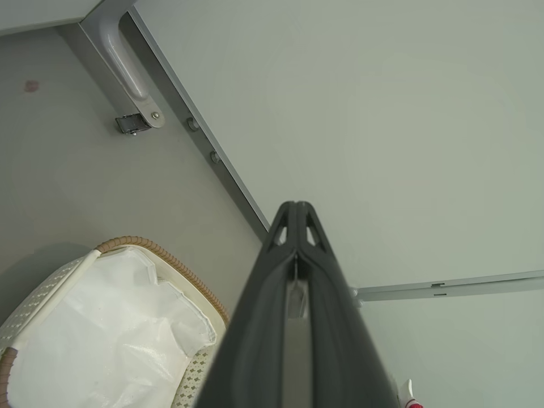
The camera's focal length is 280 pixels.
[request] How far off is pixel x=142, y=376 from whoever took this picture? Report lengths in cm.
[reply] approx. 43cm
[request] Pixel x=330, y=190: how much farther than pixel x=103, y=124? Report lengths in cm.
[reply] approx. 14cm
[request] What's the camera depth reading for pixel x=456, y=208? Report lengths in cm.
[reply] approx. 60cm
